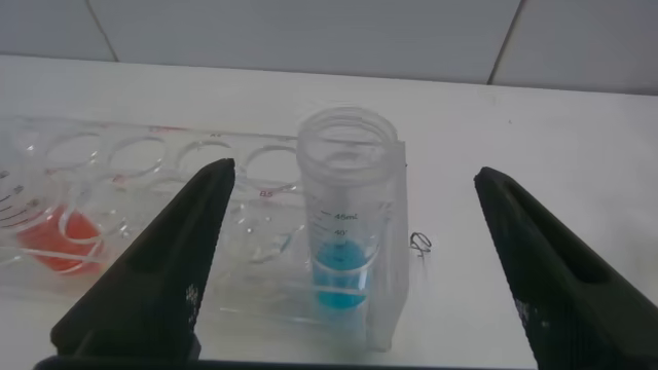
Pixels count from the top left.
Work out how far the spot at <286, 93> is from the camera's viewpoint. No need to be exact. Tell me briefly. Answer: Maybe 13 inches.
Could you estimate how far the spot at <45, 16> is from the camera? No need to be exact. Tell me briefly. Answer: Roughly 13 inches.
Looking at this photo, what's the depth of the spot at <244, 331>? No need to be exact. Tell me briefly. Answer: The camera is 7 inches from the spot at <244, 331>.
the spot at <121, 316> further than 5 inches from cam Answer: No
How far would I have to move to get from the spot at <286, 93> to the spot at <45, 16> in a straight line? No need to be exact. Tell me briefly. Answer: The distance is about 10 inches.
